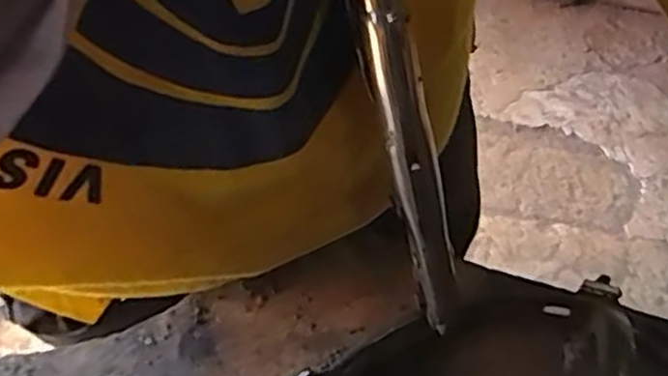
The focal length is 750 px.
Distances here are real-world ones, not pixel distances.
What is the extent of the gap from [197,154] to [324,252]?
0.108 m

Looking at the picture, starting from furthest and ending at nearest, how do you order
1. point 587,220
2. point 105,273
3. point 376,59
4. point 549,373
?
point 587,220 → point 549,373 → point 105,273 → point 376,59

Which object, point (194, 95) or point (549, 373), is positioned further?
point (549, 373)

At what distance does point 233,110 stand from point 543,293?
16.1cm

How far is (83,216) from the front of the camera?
26.8 centimetres

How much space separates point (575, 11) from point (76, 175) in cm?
142.7

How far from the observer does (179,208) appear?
273mm

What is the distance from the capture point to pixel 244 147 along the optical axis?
25.9cm

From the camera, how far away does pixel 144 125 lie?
0.820ft

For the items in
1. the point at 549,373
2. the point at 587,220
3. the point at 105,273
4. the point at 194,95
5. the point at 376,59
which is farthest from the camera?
the point at 587,220

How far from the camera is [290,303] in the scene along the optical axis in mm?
343

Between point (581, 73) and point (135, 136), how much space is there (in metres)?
1.311

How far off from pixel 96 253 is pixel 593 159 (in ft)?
3.909

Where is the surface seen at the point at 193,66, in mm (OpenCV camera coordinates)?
(-41, -37, 235)

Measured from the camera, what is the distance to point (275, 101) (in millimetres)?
245

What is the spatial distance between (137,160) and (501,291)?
0.164 meters

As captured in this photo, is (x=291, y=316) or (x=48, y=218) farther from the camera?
(x=291, y=316)

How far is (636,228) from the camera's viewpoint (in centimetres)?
123.6

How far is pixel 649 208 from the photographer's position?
125.7cm

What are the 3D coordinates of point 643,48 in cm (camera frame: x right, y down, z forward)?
(63.8, -28.7, 145.1)

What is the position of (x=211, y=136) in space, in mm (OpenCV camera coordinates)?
(-38, -17, 255)

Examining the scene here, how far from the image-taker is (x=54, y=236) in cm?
26.9

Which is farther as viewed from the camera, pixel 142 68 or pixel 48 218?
pixel 48 218
